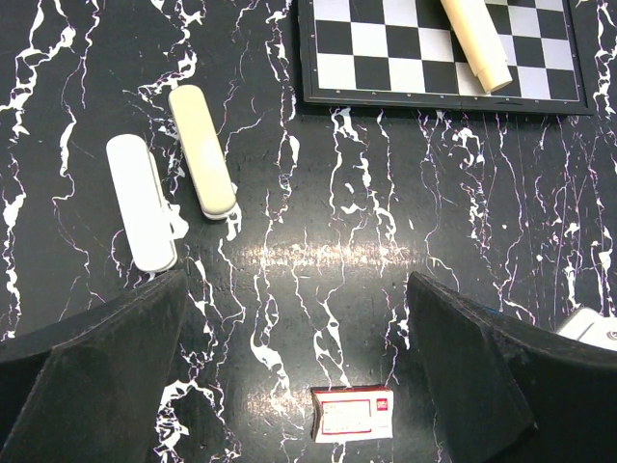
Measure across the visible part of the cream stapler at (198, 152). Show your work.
True size ≈ 2.8 cm
Endpoints: (185, 157), (220, 146)
Size in pixels = √((220 − 185)² + (157 − 146)²) = 37 px
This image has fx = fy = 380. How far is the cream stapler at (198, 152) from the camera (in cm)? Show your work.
Depth = focal length × true size / size in pixels = 380 × 2.8 / 37 = 28.8 cm
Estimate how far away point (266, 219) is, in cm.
34.1
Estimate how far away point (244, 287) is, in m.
0.328
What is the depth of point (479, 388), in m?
0.091
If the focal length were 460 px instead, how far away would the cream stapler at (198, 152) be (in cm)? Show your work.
Depth = focal length × true size / size in pixels = 460 × 2.8 / 37 = 34.8 cm
